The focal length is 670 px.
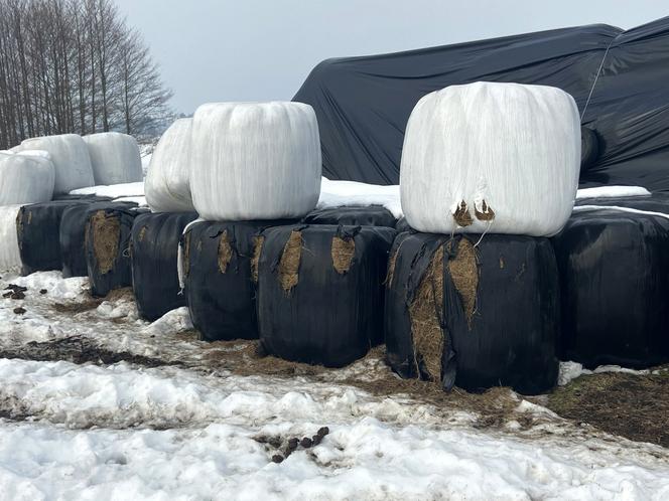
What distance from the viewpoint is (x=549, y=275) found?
3326 mm

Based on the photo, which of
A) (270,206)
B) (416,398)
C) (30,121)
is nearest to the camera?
(416,398)

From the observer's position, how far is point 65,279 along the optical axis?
639 centimetres

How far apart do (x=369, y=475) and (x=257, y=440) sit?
1.98 ft

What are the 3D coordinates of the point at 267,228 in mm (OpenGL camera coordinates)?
(-417, 135, -4203)

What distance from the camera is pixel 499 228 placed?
330 cm

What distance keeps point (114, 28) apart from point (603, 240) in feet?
70.3

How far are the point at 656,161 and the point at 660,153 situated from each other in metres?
0.09

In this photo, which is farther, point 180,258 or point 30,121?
point 30,121

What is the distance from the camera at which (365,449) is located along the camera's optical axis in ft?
8.66

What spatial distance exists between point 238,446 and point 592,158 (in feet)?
14.6

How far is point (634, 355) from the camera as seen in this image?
11.5 ft

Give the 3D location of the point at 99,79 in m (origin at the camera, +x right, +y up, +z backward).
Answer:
(-7.39, 5.36, -21.19)

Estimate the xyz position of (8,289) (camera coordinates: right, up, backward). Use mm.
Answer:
(-3083, -367, -6383)

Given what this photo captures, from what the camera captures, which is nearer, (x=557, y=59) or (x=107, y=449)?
(x=107, y=449)

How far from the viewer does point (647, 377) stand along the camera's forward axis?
3.46 m

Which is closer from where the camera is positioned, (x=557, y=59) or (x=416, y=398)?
(x=416, y=398)

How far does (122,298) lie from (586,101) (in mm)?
4494

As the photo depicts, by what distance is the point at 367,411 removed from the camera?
3.13 m

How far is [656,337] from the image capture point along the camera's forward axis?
11.4 ft

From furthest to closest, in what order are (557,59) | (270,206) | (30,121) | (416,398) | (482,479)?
(30,121), (557,59), (270,206), (416,398), (482,479)

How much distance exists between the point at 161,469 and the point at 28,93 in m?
21.6

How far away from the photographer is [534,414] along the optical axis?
3.08 metres
